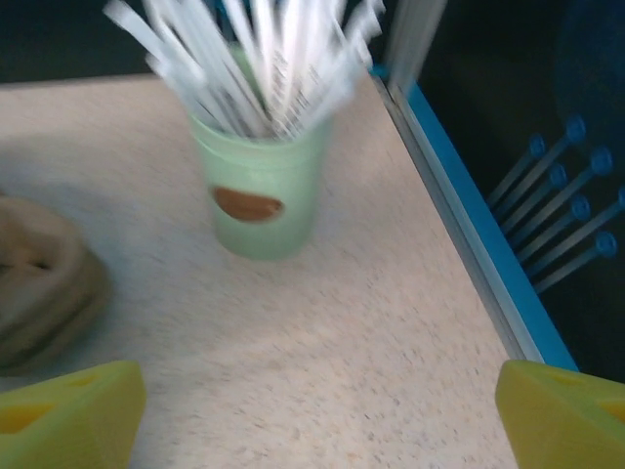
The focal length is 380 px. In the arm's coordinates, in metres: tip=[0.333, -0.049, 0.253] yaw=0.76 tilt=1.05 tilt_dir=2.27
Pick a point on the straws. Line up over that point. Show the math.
Straws: pixel (244, 48)
Where the gripper would land: (288, 455)
Offset right in the image ≈ -0.043 m
Offset up in the image ≈ 0.226 m
Image right, in the arm's axes = (cos(yaw), sin(yaw)) = (cos(0.76), sin(0.76)) = (0.725, 0.689)
Image up, in the arm's axes = (-sin(yaw), cos(yaw)) = (-0.689, 0.725)
Move = offset right × image right + offset up × image up = -0.043 × (0.725, 0.689) + 0.226 × (-0.689, 0.725) = (-0.187, 0.134) m
Target = tip + move = (0.333, -0.049) + (-0.187, 0.134) = (0.146, 0.085) m
Length of the move = √((-0.187)² + 0.134²) = 0.230 m
Lined up already (within 0.02 m)? 0.230 ≥ 0.02, so no
